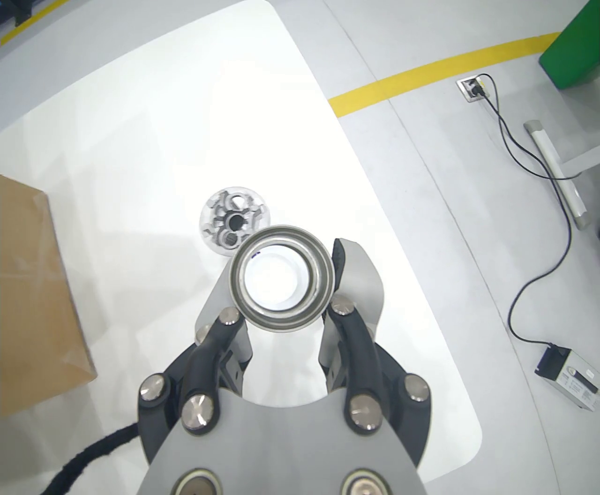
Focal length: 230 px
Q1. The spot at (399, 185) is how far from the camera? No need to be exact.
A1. 85 cm

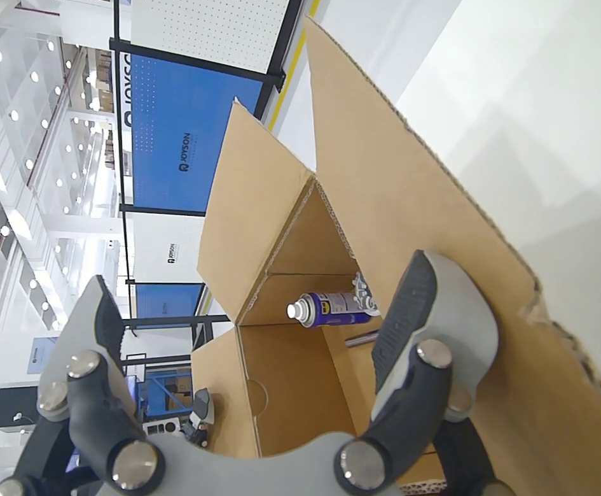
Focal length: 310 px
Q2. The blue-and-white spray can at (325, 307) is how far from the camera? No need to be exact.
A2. 38 cm

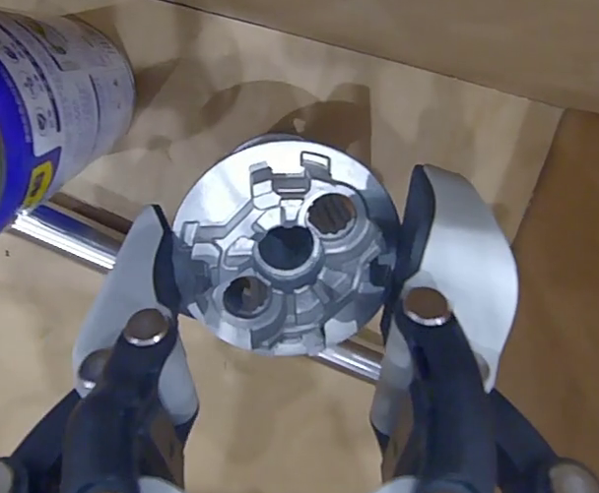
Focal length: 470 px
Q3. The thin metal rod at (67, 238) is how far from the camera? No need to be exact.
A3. 16 cm

